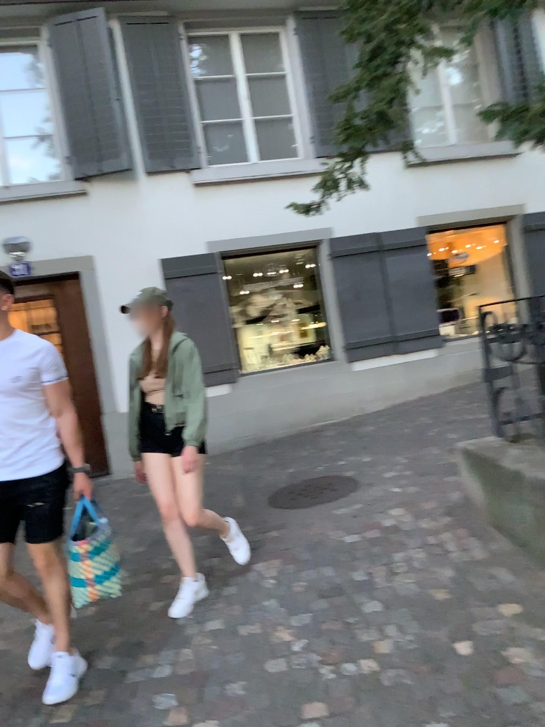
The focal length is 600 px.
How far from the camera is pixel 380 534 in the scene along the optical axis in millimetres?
3537

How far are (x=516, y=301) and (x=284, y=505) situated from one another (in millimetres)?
2121

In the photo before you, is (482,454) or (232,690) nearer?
(232,690)

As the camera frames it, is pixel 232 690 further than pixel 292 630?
No

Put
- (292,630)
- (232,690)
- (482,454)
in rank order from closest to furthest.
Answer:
(232,690) < (292,630) < (482,454)

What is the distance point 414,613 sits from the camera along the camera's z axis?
8.70 feet

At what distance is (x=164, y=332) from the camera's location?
3123mm

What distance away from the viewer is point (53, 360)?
2.62m

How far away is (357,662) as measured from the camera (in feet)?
7.84

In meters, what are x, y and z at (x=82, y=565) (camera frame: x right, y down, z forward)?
(-0.79, 0.88, 2.53)

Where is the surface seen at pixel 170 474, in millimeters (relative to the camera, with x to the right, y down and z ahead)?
(-513, 603, 3072)

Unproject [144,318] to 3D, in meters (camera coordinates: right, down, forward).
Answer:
(-0.65, -0.19, 3.11)

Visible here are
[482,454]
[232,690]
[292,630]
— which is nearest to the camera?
[232,690]

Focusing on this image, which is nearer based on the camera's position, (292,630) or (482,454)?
(292,630)

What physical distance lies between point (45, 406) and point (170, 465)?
2.52 ft

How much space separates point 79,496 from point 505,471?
7.09ft

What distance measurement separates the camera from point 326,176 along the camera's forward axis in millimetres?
2561

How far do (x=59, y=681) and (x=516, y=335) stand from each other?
110 inches

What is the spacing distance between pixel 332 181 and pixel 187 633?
215cm

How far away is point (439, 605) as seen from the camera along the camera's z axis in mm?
2686

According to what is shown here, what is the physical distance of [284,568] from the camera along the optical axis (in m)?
3.33

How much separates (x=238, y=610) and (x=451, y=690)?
1129 mm

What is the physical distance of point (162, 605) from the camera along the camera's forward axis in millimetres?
3145
